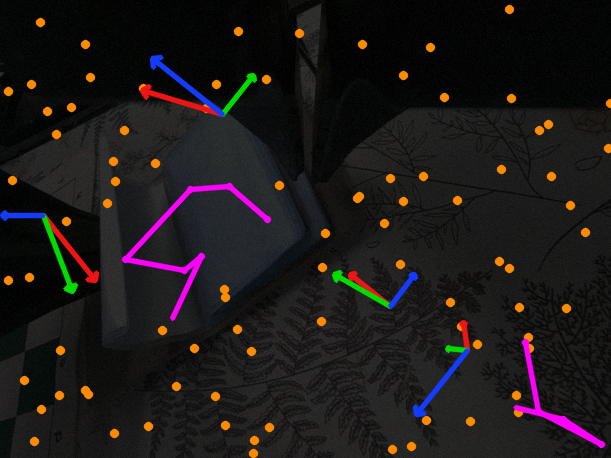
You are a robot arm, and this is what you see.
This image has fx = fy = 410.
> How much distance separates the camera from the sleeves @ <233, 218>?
172mm
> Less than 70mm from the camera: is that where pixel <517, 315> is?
No
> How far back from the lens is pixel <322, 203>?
163mm
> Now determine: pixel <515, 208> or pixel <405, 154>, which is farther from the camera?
Pixel <405, 154>
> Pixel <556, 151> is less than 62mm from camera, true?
No
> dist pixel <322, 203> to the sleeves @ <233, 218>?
38mm
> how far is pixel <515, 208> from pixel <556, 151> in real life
22mm
